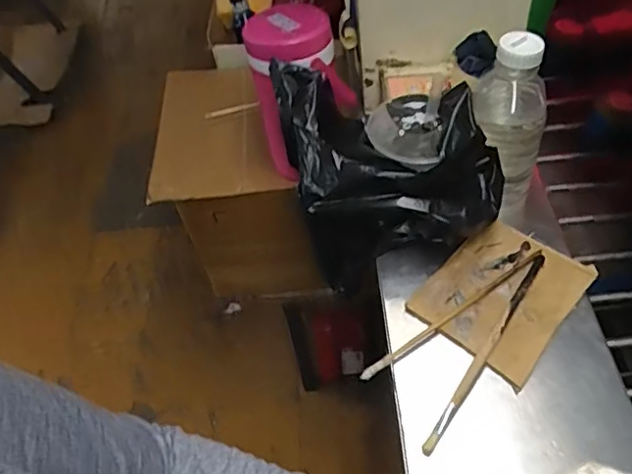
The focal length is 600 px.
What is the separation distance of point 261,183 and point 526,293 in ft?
1.471

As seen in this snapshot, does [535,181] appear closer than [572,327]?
No

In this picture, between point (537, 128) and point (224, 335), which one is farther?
point (224, 335)

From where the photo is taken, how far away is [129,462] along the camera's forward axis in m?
0.301

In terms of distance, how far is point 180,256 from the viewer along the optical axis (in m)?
1.769

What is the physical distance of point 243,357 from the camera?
1634 mm

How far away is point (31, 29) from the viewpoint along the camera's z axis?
246.1 centimetres

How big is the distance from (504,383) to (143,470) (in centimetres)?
41.7

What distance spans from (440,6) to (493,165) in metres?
0.213

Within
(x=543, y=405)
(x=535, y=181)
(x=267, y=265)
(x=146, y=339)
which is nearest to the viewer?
(x=543, y=405)

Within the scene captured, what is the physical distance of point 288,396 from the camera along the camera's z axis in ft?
5.134

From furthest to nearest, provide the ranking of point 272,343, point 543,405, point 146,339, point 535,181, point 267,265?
1. point 146,339
2. point 272,343
3. point 267,265
4. point 535,181
5. point 543,405

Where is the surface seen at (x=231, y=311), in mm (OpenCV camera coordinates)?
(-236, 215, 1730)

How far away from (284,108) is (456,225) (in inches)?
9.49

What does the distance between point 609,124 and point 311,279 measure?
592 mm

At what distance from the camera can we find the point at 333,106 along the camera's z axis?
75.7 centimetres

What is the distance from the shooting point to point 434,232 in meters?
0.704

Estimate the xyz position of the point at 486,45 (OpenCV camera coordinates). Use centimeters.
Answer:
(21.3, -23.8, 73.8)

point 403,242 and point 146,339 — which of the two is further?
point 146,339

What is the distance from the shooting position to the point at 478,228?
71.1cm

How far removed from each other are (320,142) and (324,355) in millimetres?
783

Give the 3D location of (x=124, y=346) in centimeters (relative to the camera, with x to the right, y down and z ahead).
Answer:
(-55.6, 32.2, 180.6)

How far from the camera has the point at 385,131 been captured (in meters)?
0.707
